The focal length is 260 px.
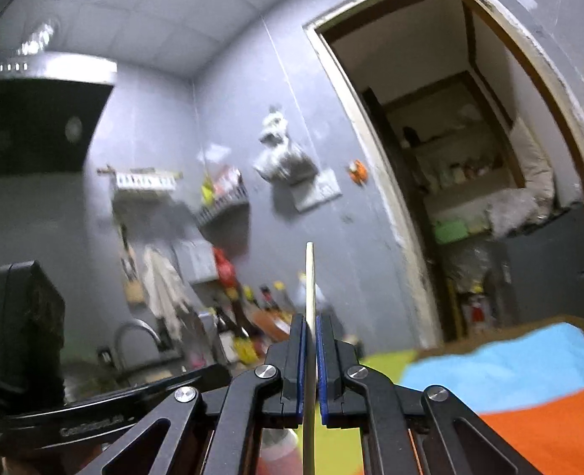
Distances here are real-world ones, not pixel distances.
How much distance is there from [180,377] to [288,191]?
0.84 metres

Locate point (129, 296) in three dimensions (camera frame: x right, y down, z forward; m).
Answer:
(-0.566, 0.193, 0.754)

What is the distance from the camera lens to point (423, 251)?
76.7cm

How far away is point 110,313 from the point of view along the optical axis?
2.238 ft

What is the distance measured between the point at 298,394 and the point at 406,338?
2.520ft

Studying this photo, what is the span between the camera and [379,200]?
2.432 ft

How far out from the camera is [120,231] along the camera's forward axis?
2.635 ft

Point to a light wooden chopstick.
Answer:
(310, 276)

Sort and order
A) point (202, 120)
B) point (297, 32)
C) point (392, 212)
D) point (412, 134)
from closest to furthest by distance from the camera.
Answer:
point (392, 212), point (297, 32), point (202, 120), point (412, 134)

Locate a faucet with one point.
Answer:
(141, 322)

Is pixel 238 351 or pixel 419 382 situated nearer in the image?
pixel 419 382

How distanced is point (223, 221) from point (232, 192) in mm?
212

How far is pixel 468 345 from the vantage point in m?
0.39

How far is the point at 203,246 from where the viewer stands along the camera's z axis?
1000 mm

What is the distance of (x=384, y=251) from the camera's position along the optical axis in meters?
0.74

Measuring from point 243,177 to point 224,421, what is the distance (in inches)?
42.05

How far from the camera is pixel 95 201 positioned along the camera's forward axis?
74.6 cm

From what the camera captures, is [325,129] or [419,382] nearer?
[419,382]

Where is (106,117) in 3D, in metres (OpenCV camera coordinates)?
(-0.826, -0.543, 0.833)
